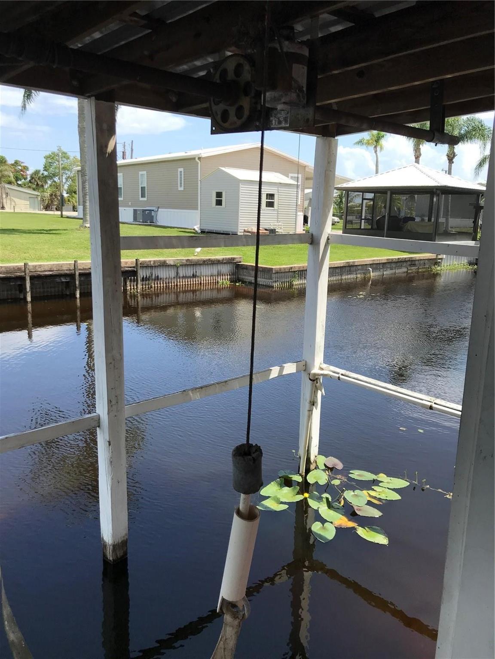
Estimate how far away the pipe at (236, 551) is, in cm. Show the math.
Opposite edges: (250, 504), (232, 602)
Actual size ≈ 25.1 cm
Size in pixels = √((250 − 232)² + (602 − 504)²) = 100 px
Focal length ≈ 530 px
Distance = focal length × actual size / size in pixels = 530 × 25.1 / 100 = 133.0 cm
